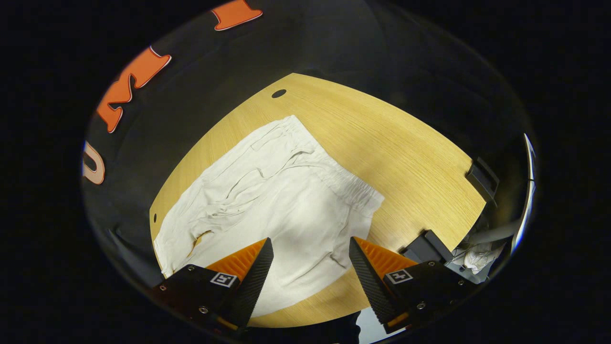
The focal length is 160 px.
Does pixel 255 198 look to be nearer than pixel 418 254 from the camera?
No

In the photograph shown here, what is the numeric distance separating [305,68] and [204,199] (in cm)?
66.6

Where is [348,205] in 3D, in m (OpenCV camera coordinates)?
(0.057, 0.046, 0.199)

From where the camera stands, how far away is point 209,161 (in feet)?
1.263

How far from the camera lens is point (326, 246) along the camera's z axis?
7.30 inches

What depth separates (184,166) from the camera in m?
0.453

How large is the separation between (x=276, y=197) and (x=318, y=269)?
14.2 centimetres

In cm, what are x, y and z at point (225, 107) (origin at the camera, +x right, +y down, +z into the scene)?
(-31.0, -29.6, 46.8)

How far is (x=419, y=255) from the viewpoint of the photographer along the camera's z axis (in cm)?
13.0

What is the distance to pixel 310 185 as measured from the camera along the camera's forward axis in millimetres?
233

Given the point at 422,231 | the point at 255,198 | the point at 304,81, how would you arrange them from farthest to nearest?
the point at 304,81, the point at 255,198, the point at 422,231

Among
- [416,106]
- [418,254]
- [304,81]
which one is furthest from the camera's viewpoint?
[416,106]

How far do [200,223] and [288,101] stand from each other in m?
0.422

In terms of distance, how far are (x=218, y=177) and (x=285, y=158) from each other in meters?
0.182

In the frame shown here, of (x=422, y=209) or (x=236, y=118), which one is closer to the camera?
(x=422, y=209)

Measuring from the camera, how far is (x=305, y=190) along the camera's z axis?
0.758 ft

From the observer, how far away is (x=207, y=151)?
1.373 feet

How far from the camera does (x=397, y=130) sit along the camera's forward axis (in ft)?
0.804

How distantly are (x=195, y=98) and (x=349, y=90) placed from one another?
19.64 inches

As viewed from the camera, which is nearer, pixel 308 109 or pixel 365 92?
pixel 308 109

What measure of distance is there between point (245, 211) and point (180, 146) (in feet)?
1.601

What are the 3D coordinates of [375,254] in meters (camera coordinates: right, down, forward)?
(0.057, 0.073, 0.100)

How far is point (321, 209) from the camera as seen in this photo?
8.28 inches
